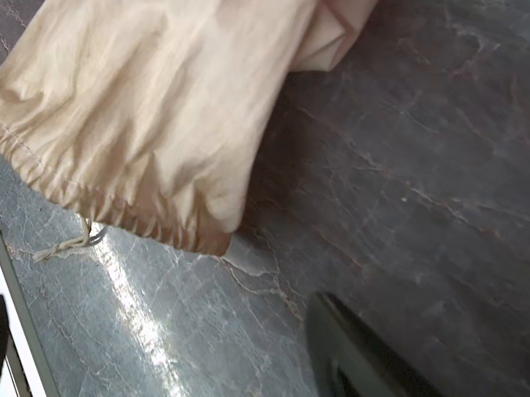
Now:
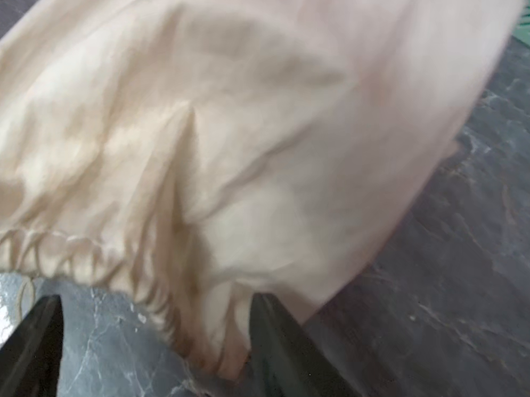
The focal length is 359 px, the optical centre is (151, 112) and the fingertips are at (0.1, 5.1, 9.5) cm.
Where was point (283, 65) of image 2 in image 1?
out of view
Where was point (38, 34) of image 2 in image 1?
[57, 6]
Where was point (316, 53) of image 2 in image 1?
out of view
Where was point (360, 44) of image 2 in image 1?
out of view
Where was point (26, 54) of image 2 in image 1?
[54, 20]
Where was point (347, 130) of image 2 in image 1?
[223, 31]
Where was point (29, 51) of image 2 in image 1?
[55, 18]
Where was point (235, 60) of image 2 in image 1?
[158, 4]
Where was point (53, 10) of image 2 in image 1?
out of view
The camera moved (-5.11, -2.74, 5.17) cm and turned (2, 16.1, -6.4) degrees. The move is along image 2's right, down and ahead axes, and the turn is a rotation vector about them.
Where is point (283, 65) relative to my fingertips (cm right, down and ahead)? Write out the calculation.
In image 1: out of view, so can't triangulate
Estimated depth ≈ 8.3 cm
Right of the camera = (x − centre x) × depth / focal length = (283 − 151) × 8.3 / 359 = 3.1 cm
Down from the camera = (y − centre y) × depth / focal length = (65 − 112) × 8.3 / 359 = -1.1 cm
Offset = (right, down, depth) − fingertips = (3.1, -1.1, 8.3) − (0.1, 5.1, 9.5) = (3.0, -6.2, -1.2) cm
Would closing now pinch that exact spot? no
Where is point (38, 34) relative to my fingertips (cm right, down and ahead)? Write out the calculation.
In image 1: (57, 6)
Lens distortion: small
Corrected for the turn = (57, 6) rotated by (-2, -16.1, 6.4) degrees = (-47, -9)
Disparity in x = -47 − 38 = -85 px
Pixels from centre = -47 − 151 = -198 px
Depth = (focal length × move right − pixels from centre × move ahead) / disparity = (359 × (-5.11) − (-198) × 5.17) / (-85) = (-1834.49 − (-1023.66)) / (-85) = -810.83 / (-85) = 9.5 cm
Right of the camera ≈ -3.0 cm
Down from the camera ≈ -1.9 cm
Offset = (right, down, depth) − fingertips = (-3.0, -1.9, 9.5) − (0.1, 5.1, 9.5) = (-3.1, -7.0, 0.0) cm
Would closing now pinch that exact spot? no
